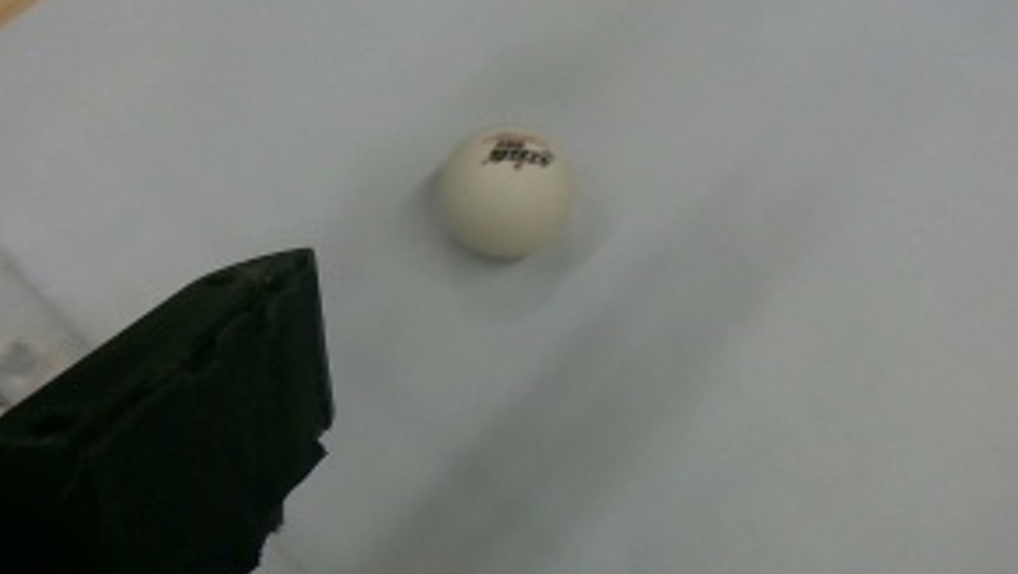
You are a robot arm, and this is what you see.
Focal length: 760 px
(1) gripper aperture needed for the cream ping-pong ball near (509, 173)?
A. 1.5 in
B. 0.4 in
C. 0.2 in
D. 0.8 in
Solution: A. 1.5 in
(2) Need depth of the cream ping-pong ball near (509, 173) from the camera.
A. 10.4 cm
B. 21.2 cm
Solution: B. 21.2 cm
